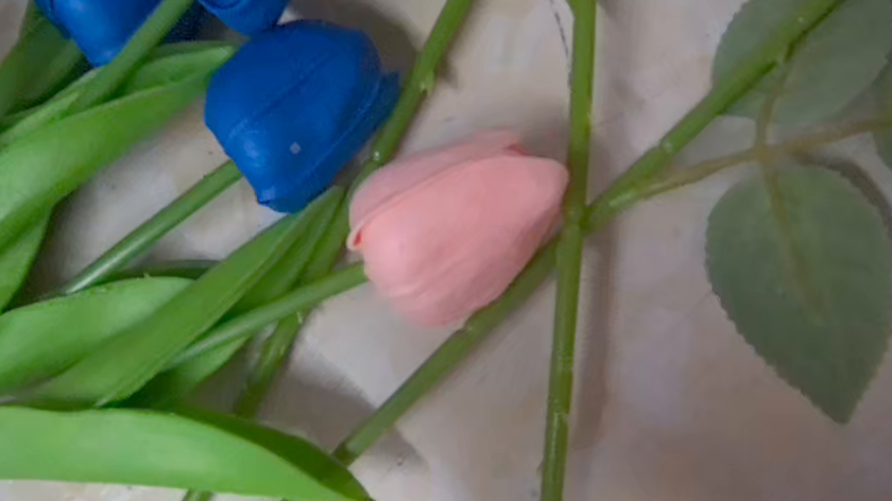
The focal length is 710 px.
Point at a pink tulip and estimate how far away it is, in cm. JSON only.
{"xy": [457, 212], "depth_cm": 13.9}
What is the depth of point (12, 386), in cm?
16.8
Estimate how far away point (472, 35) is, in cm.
17.4
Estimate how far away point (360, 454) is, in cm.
15.9
